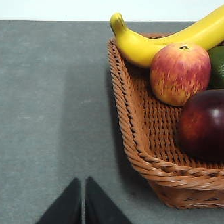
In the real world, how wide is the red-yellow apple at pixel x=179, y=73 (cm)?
about 6.8 cm
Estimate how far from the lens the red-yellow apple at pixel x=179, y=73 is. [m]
about 0.340 m
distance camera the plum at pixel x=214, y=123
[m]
about 0.264 m
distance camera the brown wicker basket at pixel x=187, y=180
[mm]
about 205 mm
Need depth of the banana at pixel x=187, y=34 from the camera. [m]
about 0.403 m
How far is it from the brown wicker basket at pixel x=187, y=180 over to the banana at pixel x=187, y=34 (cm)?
about 25.6 cm
